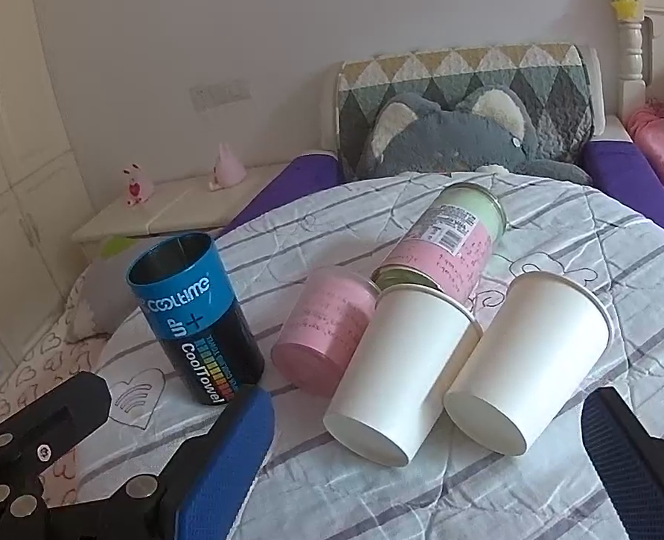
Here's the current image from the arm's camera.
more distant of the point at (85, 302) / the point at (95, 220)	point at (95, 220)
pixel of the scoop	Not visible
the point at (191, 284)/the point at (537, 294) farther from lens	point at (191, 284)
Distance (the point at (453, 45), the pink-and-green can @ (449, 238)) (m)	1.082
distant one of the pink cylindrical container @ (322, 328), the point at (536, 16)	point at (536, 16)
